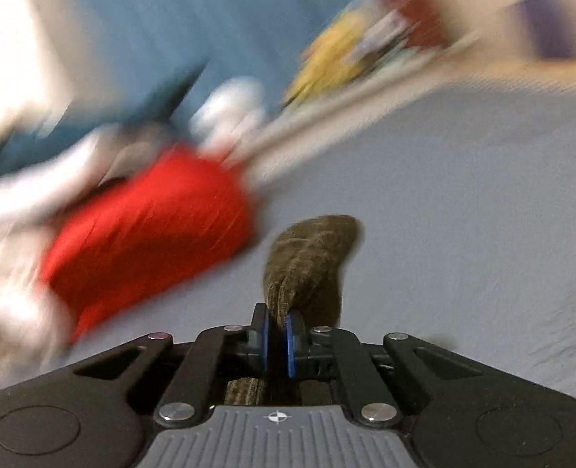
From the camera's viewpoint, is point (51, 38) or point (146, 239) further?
point (51, 38)

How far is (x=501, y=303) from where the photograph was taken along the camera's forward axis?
0.281 metres

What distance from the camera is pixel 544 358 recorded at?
8.20 inches

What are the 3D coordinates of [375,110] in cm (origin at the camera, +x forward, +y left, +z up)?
(116.8, -32.0, 44.6)

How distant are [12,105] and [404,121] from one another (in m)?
1.517

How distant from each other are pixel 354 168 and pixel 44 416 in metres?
0.798

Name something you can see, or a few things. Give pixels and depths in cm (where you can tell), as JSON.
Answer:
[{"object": "red blanket", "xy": [154, 226], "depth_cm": 68.0}, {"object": "bed", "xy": [487, 222], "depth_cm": 38.8}, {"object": "pants", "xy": [309, 258]}]

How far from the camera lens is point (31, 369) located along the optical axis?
2.431 ft

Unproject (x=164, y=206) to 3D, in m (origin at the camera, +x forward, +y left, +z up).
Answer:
(0.667, 0.251, 0.057)

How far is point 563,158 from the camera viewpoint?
39.2 centimetres

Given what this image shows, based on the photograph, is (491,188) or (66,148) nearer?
(491,188)

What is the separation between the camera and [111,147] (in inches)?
31.31

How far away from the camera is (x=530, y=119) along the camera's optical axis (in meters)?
0.541

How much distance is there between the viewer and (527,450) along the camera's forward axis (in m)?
0.039

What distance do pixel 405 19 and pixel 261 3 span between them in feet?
2.744

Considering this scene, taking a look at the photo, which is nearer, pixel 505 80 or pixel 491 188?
pixel 491 188

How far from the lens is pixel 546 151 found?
1.415ft

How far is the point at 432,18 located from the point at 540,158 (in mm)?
891
